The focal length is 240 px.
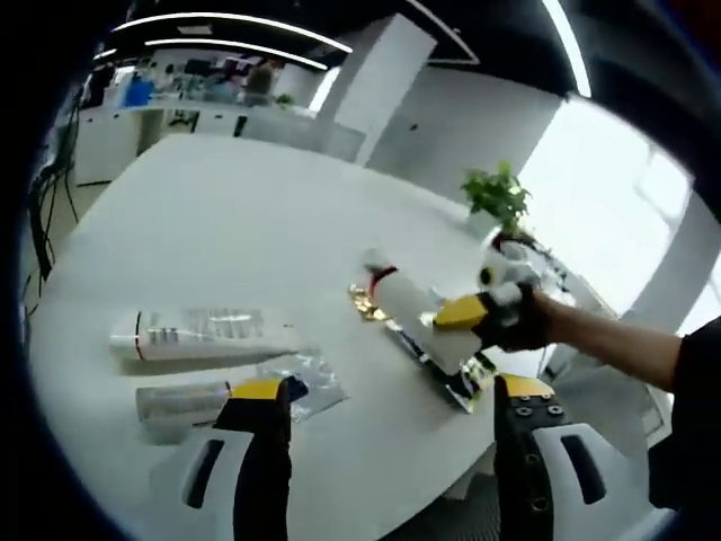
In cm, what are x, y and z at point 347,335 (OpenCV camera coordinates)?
(-4.2, 6.5, 26.4)

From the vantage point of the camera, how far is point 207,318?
0.541ft

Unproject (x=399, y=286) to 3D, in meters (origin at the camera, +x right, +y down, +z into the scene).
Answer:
(0.015, 0.009, 0.247)

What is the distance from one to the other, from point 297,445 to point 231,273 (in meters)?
0.207

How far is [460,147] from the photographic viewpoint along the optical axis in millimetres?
2371

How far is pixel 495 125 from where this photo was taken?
2.039m

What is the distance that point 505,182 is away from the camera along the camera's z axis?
929 millimetres

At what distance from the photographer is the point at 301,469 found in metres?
0.130

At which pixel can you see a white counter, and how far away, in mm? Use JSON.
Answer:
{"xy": [224, 224], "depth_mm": 303}

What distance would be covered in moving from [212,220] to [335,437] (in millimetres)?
345

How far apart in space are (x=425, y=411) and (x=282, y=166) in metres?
0.718

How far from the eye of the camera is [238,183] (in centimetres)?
42.4

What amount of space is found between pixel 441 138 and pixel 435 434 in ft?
9.970

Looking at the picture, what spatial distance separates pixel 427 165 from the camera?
106.25 inches

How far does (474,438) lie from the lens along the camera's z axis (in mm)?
215

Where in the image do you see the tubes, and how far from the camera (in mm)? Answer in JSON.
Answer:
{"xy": [204, 334], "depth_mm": 152}

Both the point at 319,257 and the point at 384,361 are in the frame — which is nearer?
the point at 384,361

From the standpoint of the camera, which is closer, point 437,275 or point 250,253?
point 250,253

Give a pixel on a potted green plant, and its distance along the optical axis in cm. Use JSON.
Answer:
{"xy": [497, 197], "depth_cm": 91.9}

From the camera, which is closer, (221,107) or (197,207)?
(197,207)
